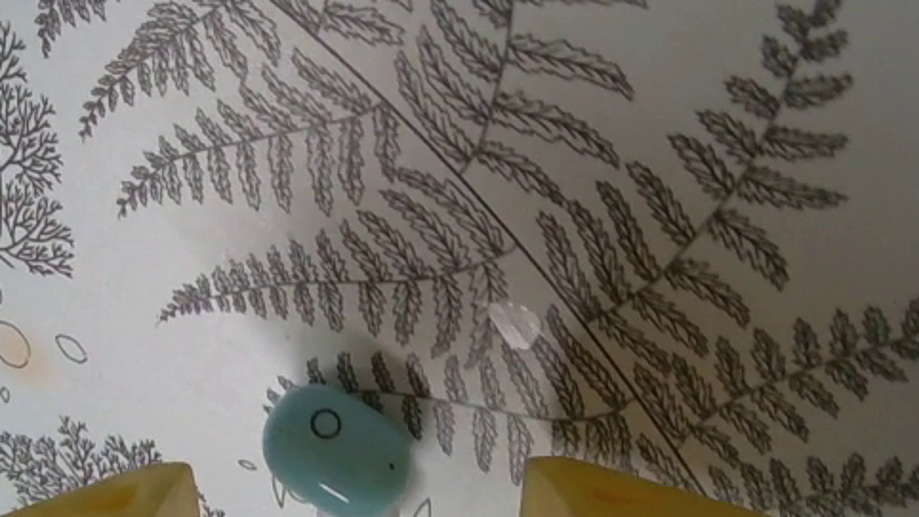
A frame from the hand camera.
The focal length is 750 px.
Report the longest visible dimension of the teal earbud. Measure in centimetres. No need to be exact. Digits only.
=> 2
